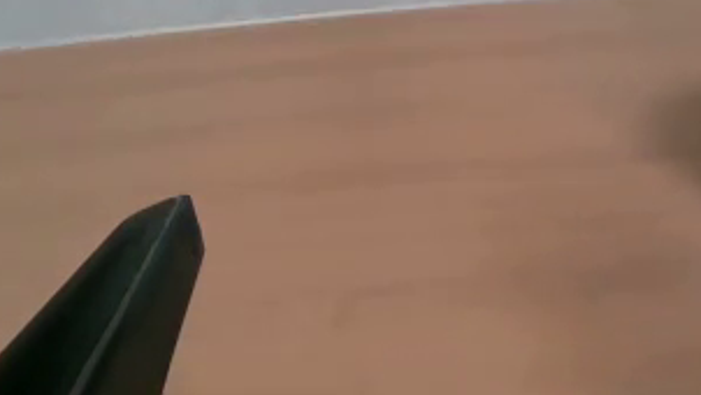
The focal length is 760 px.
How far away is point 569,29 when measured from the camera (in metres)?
0.83

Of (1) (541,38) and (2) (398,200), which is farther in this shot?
(1) (541,38)

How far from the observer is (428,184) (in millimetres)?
639

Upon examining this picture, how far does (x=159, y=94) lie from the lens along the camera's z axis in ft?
2.68

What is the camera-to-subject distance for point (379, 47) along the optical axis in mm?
840

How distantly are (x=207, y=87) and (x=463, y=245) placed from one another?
1.209 ft

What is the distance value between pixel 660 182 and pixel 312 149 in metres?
0.31

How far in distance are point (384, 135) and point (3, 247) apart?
0.34m

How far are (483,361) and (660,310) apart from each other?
0.13m

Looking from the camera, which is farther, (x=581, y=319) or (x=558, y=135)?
(x=558, y=135)

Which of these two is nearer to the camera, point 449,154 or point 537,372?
point 537,372

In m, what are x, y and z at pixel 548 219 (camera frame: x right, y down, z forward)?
(0.156, 0.017, 0.585)

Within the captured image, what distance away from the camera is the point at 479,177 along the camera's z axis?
639 millimetres

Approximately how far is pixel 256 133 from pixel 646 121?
0.36 m

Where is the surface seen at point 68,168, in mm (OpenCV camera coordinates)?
(-259, -25, 727)

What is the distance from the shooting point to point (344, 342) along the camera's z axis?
0.52 m

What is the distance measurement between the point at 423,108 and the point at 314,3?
26.2 centimetres

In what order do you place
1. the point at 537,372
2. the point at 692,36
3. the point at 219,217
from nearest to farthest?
the point at 537,372 < the point at 219,217 < the point at 692,36

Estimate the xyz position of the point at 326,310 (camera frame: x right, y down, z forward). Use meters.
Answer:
(-0.017, 0.081, 0.541)

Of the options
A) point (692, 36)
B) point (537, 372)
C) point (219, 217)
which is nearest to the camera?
point (537, 372)

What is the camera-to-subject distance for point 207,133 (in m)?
0.74

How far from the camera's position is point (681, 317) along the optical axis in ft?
1.61

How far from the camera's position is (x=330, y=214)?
0.62m
